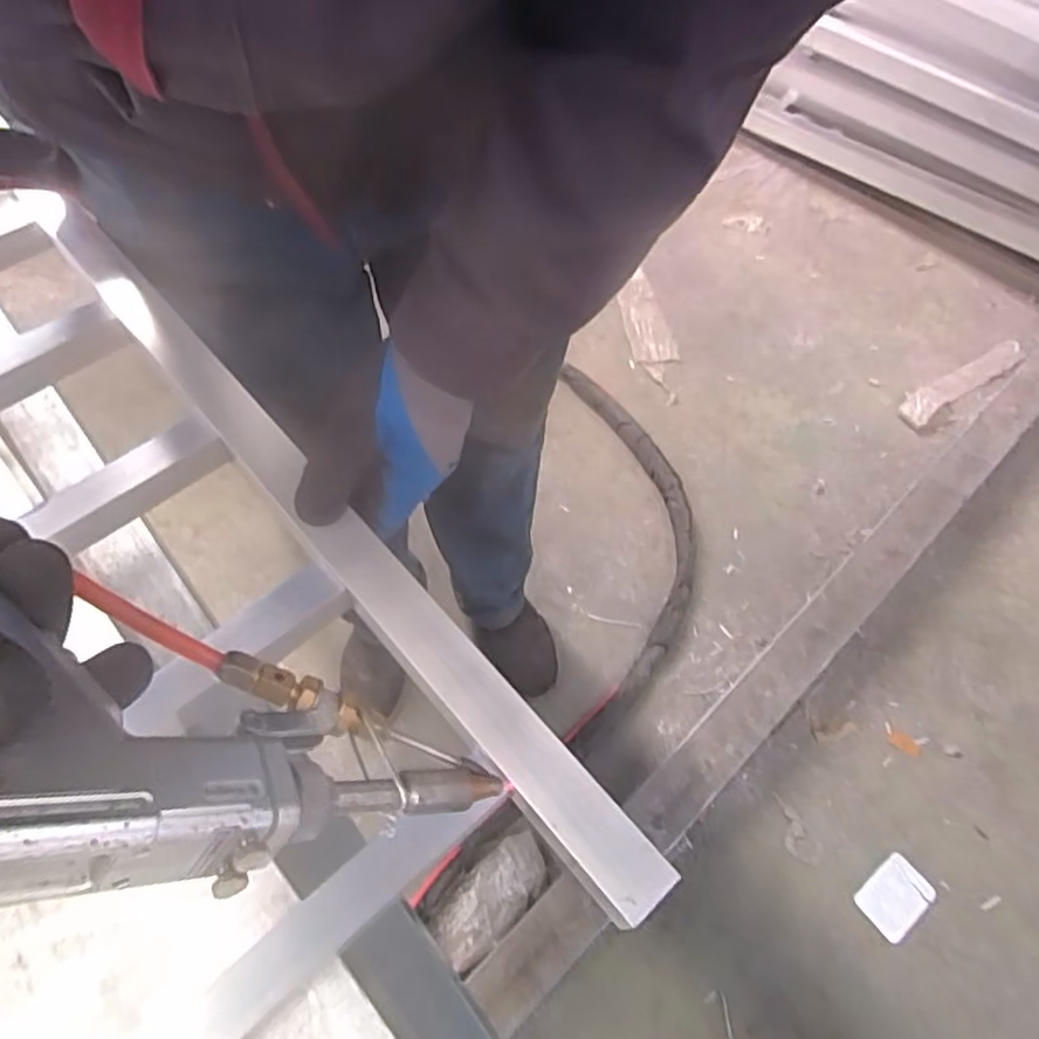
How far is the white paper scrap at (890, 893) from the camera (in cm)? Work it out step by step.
Opposite edges: (871, 922), (920, 873)
Actual size ≈ 9.9 cm
Apparent size = √((920 - 871)² + (922 - 873)²) = 69 px
Focal length ≈ 710 px
Depth = focal length · actual size / apparent size = 710 · 9.9 / 69 = 101.9 cm
